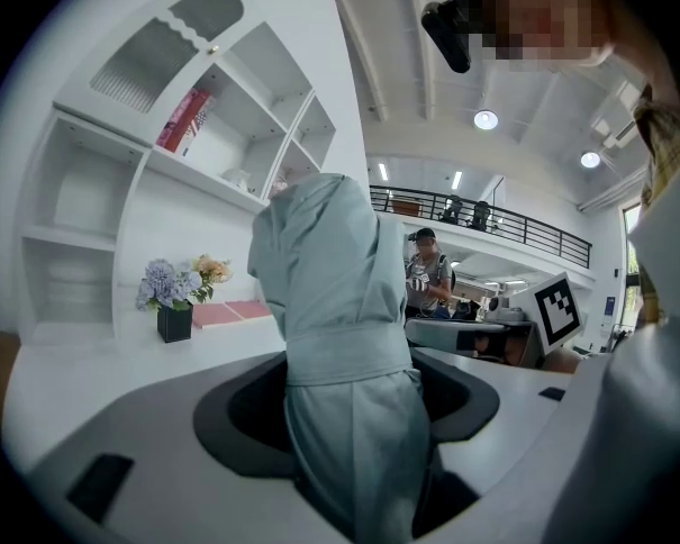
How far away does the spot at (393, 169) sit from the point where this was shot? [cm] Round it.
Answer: Roughly 468 centimeters.
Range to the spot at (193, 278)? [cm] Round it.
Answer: Roughly 31 centimeters.
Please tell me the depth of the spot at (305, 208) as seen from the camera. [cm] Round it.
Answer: Roughly 10 centimeters.
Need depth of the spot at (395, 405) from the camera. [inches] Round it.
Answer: Roughly 3 inches.
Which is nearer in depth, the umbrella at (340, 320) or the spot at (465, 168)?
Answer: The umbrella at (340, 320).
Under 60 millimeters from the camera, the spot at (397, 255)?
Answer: No.
